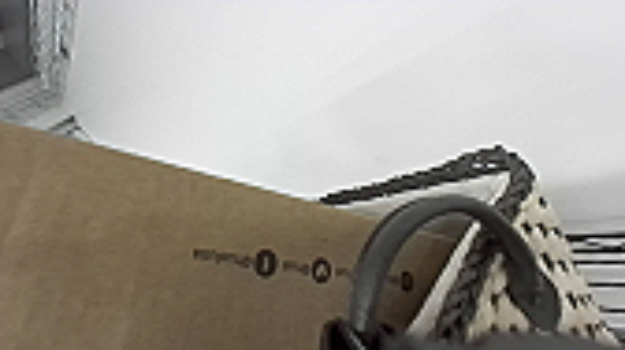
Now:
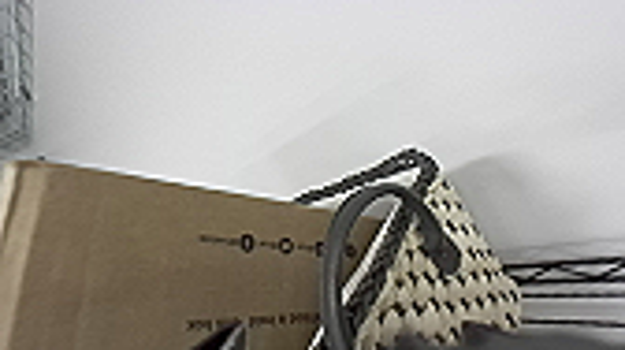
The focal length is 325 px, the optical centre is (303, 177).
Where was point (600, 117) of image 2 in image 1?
out of view
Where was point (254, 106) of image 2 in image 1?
[331, 70]
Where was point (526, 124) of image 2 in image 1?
out of view
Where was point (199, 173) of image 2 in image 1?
[253, 137]
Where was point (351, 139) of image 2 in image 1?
[440, 108]
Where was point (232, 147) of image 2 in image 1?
[297, 112]
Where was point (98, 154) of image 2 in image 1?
[138, 116]
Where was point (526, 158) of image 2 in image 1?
out of view
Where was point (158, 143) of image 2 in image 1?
[210, 106]
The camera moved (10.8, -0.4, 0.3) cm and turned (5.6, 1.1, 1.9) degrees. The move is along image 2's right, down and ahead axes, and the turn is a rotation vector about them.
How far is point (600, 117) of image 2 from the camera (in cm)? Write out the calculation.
In image 1: out of view, so can't triangulate
Depth by eye ≈ 27.6 cm
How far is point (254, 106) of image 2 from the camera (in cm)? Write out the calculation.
In image 1: (331, 70)
Lens distortion: small
Without the rotation = (331, 70) rotated by (-5.6, -1.1, -1.9) degrees = (321, 104)
Disparity in x = 321 - 254 = 67 px
Pixels from centre = 321 - 303 = 18 px
Depth = (focal length * move right - pixels from centre * move ahead) / disparity = (325 * 10.8 - 18 * 0.3) / 67 = (3510 - 5.4) / 67 = 3504.6 / 67 = 52.3 cm
